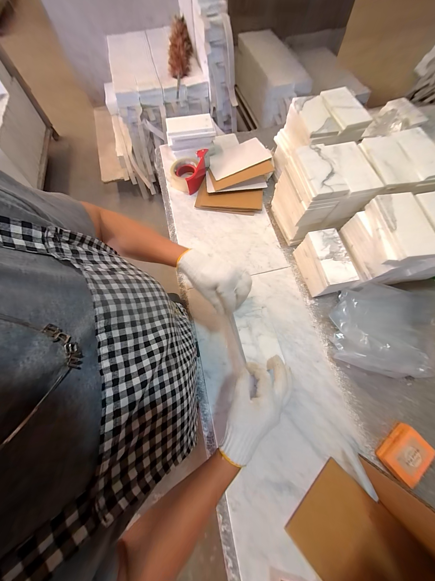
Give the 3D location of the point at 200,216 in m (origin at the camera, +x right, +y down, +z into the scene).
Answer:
(-0.057, -0.242, 0.603)

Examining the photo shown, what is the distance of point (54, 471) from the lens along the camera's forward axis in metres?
0.118

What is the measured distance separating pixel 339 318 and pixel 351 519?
38.5cm

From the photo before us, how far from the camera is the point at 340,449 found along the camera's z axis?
1.309ft

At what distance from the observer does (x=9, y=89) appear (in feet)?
4.889

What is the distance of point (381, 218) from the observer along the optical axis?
1.290 feet

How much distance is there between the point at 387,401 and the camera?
44.1 centimetres

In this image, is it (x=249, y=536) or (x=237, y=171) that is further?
(x=237, y=171)

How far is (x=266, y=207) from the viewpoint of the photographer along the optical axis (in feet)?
2.091

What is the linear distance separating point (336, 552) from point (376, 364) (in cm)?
34.0

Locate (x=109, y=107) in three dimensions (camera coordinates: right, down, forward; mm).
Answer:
(-966, -1637, 1653)

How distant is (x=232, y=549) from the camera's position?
1.165 feet

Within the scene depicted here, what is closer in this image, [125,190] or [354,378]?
[354,378]

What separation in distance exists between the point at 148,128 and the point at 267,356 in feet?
5.485

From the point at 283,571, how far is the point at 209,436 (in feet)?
0.787

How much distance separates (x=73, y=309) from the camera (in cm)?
15.9

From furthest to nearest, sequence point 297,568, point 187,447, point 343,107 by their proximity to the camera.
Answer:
point 343,107 → point 297,568 → point 187,447

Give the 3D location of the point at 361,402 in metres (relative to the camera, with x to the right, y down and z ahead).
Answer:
(0.343, 0.266, 0.440)

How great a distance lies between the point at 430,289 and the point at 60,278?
0.846 m

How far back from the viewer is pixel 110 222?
0.337 metres

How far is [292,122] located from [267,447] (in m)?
0.840

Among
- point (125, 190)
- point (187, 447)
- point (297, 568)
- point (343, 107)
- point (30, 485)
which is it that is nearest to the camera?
point (30, 485)

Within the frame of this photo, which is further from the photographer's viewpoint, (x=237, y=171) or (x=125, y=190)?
(x=125, y=190)
